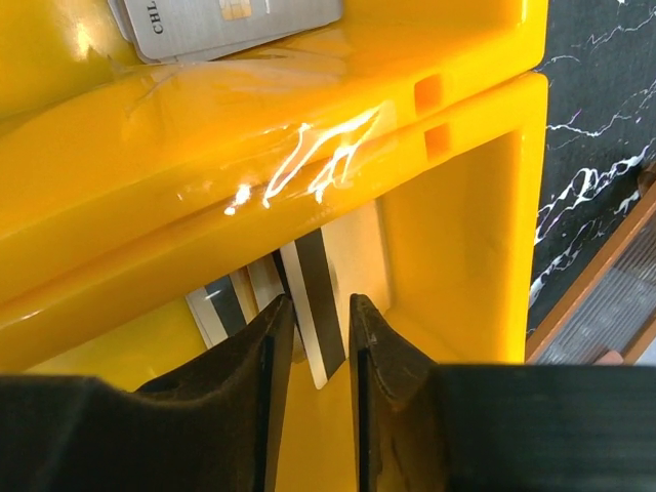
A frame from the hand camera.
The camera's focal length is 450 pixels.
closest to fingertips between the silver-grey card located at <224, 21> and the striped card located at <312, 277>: the striped card
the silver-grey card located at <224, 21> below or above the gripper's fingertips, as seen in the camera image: above
